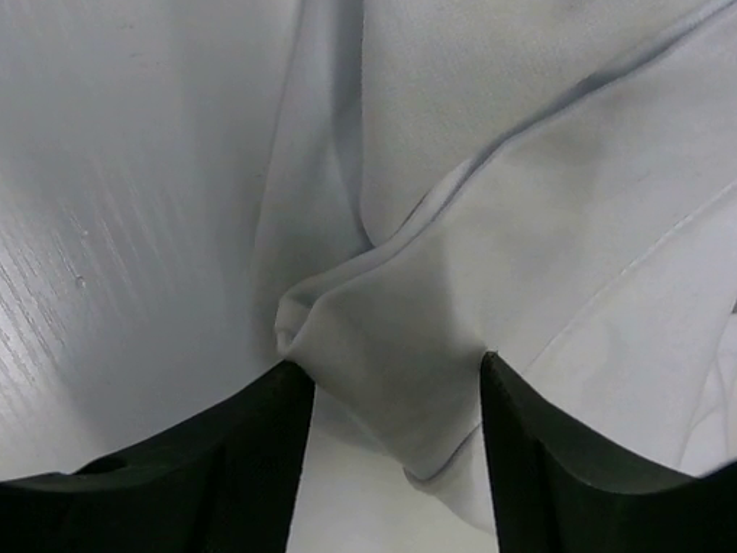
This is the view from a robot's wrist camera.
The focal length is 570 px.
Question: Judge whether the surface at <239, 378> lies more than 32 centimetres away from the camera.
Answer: no

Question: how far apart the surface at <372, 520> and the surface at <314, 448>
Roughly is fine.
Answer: 5 centimetres

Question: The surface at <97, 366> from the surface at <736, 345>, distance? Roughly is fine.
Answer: 23 centimetres

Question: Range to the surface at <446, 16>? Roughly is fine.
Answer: 12 centimetres

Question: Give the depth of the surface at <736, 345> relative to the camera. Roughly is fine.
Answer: 22 centimetres

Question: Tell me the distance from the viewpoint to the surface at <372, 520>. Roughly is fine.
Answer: 22 centimetres

